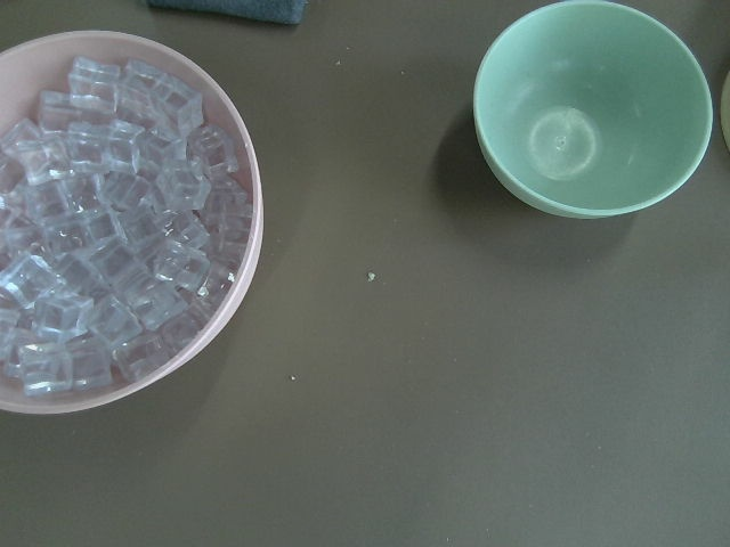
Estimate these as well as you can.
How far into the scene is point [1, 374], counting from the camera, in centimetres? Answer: Approximately 27.8 centimetres
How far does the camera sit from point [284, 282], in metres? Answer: Approximately 0.350 metres
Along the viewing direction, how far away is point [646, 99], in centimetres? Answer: Approximately 32.9 centimetres
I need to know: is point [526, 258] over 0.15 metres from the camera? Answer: Yes
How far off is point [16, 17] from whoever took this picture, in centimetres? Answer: Approximately 40.1 centimetres
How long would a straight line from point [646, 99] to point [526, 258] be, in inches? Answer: Approximately 4.8 inches
